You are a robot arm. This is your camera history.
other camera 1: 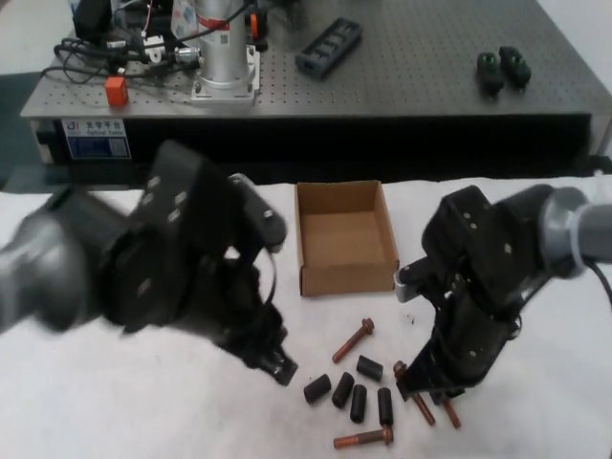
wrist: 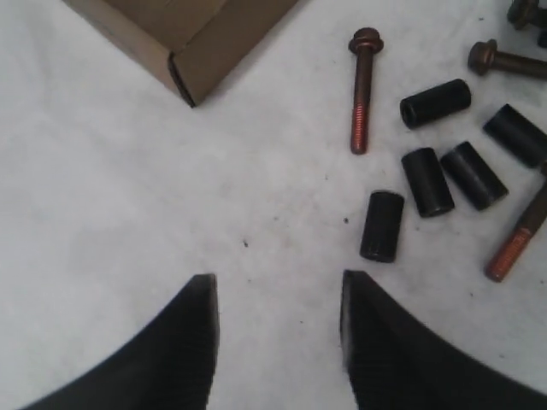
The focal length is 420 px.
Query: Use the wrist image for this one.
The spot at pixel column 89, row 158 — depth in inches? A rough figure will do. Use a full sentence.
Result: Along the camera's viewing axis, the spot at pixel column 89, row 158 is 10 in out.
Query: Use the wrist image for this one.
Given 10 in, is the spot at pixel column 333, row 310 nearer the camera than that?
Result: Yep
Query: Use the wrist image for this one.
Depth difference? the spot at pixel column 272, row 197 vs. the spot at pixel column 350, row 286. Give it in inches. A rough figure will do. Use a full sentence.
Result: Compared with the spot at pixel column 350, row 286, the spot at pixel column 272, row 197 is farther from the lens by 5 in.
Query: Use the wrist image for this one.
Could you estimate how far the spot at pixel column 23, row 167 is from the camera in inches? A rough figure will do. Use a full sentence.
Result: The distance between the lens and the spot at pixel column 23, row 167 is 10 in.
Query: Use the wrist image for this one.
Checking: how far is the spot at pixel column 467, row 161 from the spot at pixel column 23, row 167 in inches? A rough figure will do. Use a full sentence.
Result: The real-world distance between the spot at pixel column 467, row 161 and the spot at pixel column 23, row 167 is approximately 10 in.
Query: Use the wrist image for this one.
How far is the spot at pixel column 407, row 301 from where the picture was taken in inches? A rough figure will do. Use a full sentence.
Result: From where the picture was taken, the spot at pixel column 407, row 301 is about 8 in away.
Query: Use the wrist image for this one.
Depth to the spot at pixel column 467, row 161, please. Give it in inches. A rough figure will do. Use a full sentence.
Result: The spot at pixel column 467, row 161 has a depth from the camera of 9 in.
